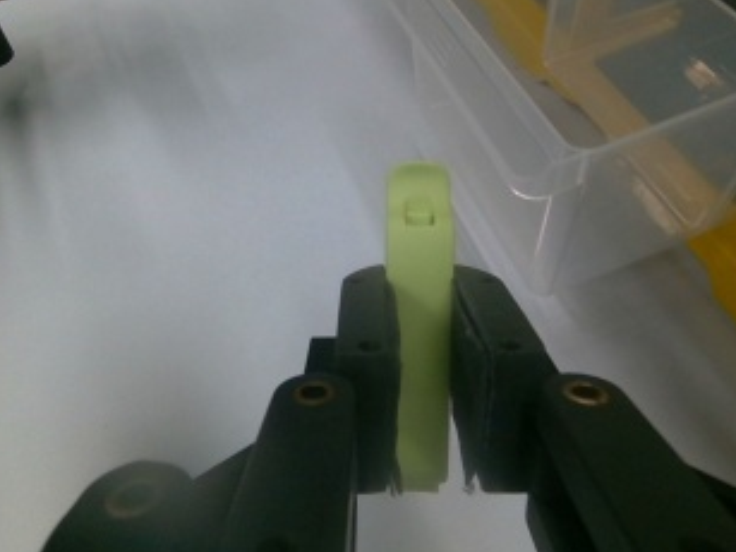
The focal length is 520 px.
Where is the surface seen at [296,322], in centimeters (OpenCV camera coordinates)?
(-3.1, 2.0, 22.5)

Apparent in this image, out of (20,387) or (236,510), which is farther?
(20,387)

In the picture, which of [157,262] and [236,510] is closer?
[236,510]

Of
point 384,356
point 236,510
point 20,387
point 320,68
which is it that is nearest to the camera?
point 236,510

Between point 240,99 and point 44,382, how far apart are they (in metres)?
0.180

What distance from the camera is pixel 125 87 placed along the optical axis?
0.321m

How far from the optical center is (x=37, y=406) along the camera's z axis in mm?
219

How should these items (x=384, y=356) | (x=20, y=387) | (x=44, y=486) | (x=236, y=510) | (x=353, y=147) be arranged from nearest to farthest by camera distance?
(x=236, y=510) < (x=384, y=356) < (x=44, y=486) < (x=20, y=387) < (x=353, y=147)

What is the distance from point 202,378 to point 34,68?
26.7 centimetres

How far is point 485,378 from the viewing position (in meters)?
0.073

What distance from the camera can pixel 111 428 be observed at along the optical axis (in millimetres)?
210

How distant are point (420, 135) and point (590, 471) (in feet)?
0.774

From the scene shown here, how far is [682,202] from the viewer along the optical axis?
0.162m

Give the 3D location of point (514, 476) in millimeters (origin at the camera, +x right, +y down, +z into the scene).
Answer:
(21, 29, 75)

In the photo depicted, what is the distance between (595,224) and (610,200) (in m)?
0.013

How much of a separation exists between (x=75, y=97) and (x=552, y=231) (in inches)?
12.03

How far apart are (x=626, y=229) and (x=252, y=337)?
0.493 ft

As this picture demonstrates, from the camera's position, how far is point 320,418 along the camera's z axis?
63 mm

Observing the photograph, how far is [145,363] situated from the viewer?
8.80 inches

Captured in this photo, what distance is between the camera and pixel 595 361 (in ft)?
0.654

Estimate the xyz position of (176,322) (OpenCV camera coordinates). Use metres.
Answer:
(-0.085, 0.021, 0.232)

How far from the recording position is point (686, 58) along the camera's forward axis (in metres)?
0.195

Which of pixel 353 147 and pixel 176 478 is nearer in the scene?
pixel 176 478
